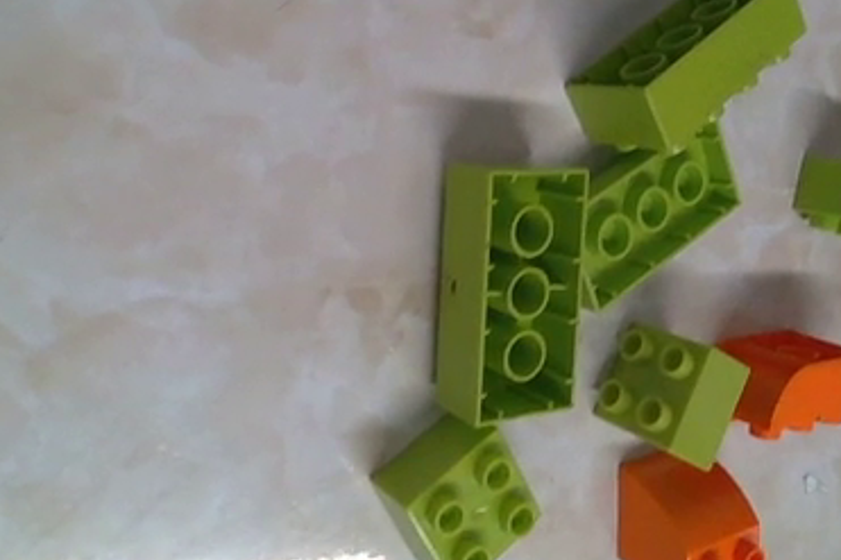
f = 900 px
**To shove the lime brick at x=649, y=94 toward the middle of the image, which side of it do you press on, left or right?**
right

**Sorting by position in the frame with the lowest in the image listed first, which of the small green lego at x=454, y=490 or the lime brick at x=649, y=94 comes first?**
the small green lego

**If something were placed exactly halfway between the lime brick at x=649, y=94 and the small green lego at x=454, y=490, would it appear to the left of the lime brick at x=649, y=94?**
yes

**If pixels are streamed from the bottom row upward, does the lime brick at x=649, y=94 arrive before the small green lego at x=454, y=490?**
no

